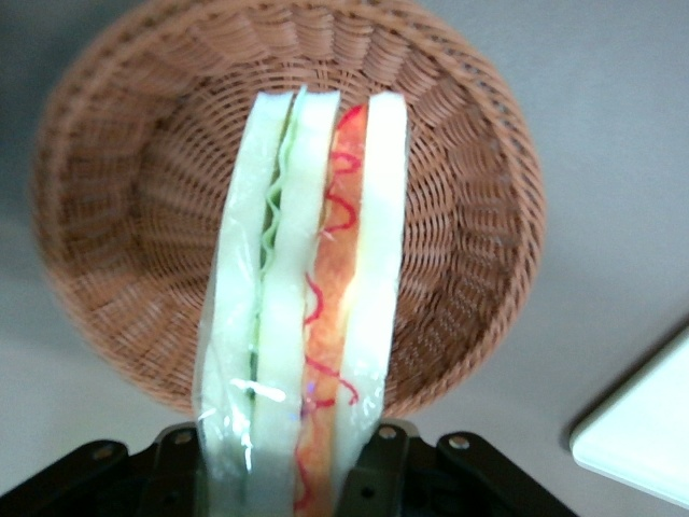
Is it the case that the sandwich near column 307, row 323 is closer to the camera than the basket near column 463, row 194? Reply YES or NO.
YES.
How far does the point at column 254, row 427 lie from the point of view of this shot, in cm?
11 cm.
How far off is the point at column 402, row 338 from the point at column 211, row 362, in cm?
22 cm.
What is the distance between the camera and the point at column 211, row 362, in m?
0.12 m.
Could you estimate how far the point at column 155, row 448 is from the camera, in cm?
11 cm.
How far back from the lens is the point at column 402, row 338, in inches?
13 in.
